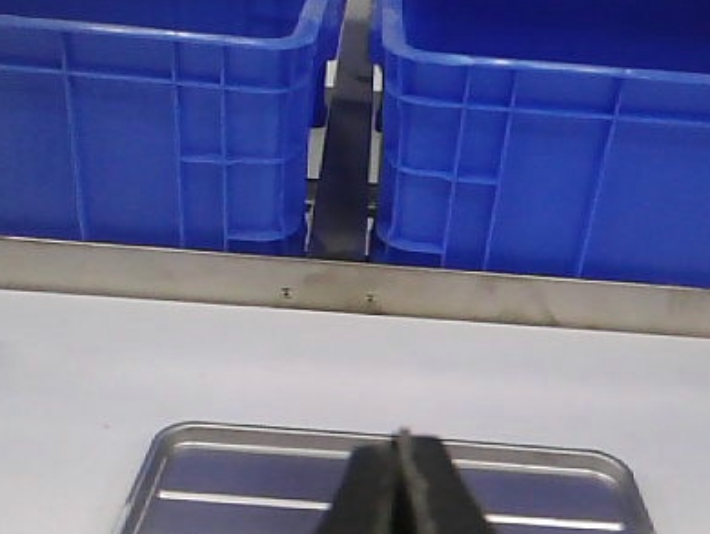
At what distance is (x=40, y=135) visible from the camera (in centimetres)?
56.2

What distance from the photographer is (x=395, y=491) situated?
97 millimetres

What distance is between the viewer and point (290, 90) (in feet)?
1.78

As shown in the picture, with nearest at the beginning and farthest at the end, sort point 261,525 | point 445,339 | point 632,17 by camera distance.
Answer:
point 261,525
point 445,339
point 632,17

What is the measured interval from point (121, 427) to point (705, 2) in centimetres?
62.9

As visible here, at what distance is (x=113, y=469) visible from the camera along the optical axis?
1.424 ft

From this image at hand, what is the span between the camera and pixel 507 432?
1.580ft

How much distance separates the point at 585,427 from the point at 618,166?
0.548 ft

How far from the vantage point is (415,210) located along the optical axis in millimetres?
582

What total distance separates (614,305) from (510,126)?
14.7 cm

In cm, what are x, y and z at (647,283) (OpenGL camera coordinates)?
(19.7, -1.1, -60.0)

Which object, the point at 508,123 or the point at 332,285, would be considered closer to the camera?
the point at 508,123

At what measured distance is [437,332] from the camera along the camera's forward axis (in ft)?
1.91

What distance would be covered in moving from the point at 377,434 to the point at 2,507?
0.592 feet

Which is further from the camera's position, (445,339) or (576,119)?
(445,339)

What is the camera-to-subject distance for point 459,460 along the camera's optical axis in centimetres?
45.3

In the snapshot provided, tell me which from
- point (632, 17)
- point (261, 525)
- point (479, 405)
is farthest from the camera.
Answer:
point (632, 17)

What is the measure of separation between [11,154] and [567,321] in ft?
1.23

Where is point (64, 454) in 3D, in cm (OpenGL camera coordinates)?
(-14.1, -9.1, -44.2)

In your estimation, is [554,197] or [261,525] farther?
[554,197]

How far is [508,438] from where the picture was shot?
0.48 metres

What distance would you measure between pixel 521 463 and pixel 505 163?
19.4 cm

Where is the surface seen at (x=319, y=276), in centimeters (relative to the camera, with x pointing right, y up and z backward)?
(-2.3, -0.6, -59.4)
